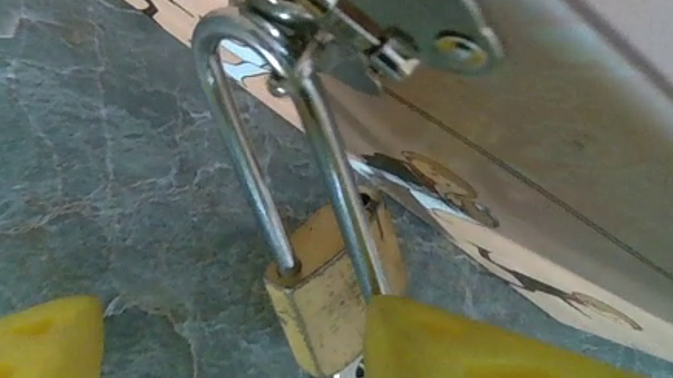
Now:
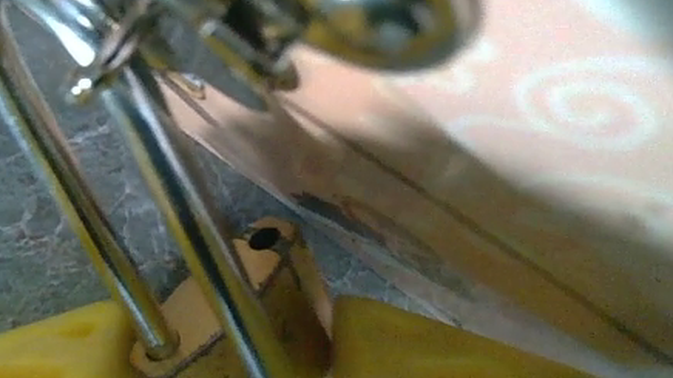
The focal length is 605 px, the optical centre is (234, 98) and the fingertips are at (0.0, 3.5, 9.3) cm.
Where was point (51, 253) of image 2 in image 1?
[191, 198]
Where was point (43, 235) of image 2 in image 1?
[185, 184]
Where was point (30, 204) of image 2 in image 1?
[175, 162]
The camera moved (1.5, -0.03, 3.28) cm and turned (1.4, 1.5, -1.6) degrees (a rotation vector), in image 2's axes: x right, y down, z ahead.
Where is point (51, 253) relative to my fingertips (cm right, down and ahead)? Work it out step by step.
Match in image 1: (191, 198)
Lens distortion: small
Without the rotation = (191, 198) rotated by (-1.4, -1.5, 1.6) degrees = (172, 212)
Parallax in x = 172 - 51 = 121 px
Pixels from centre = 172 - 234 = -62 px
Depth = (focal length * move right - pixels from centre * move ahead) / parallax = (605 * 1.5 - (-62) * 3.28) / 121 = (907.5 - (-203.36)) / 121 = 1110.86 / 121 = 9.2 cm
Right of the camera = (x - centre x) * depth / focal length = (51 - 234) * 9.2 / 605 = -2.8 cm
Down from the camera = (y - centre y) * depth / focal length = (253 - 98) * 9.2 / 605 = 2.4 cm
Offset = (right, down, depth) - fingertips = (-2.8, 2.4, 9.2) - (0.0, 3.5, 9.3) = (-2.8, -1.1, -0.1) cm
Between the fingers? maybe
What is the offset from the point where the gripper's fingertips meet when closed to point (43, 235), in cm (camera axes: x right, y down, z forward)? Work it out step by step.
Match in image 1: (185, 184)
Lens distortion: small
Without the rotation = (185, 184) rotated by (-1.4, -1.5, 1.6) degrees = (166, 198)
Parallax in x = 166 - 43 = 123 px
Pixels from centre = 166 - 234 = -68 px
Depth = (focal length * move right - pixels from centre * move ahead) / parallax = (605 * 1.5 - (-68) * 3.28) / 123 = (907.5 - (-223.04)) / 123 = 1130.54 / 123 = 9.2 cm
Right of the camera = (x - centre x) * depth / focal length = (43 - 234) * 9.2 / 605 = -2.9 cm
Down from the camera = (y - centre y) * depth / focal length = (235 - 98) * 9.2 / 605 = 2.1 cm
Offset = (right, down, depth) - fingertips = (-2.9, 2.1, 9.2) - (0.0, 3.5, 9.3) = (-2.9, -1.4, -0.1) cm
Between the fingers? maybe
